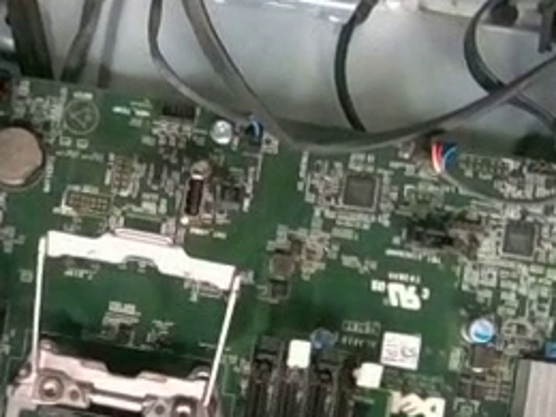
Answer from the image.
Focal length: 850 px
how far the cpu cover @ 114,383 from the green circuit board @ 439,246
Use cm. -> Somewhere around 12.3 cm.
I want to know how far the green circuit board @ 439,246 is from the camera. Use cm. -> It's roughly 30.9 cm from the lens.
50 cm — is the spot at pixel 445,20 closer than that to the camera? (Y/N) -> Y
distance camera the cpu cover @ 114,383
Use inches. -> Its depth is about 11.0 in.
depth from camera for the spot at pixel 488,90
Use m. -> Estimated at 0.308 m.
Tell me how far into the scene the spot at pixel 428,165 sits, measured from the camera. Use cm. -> Maybe 31.4 cm.
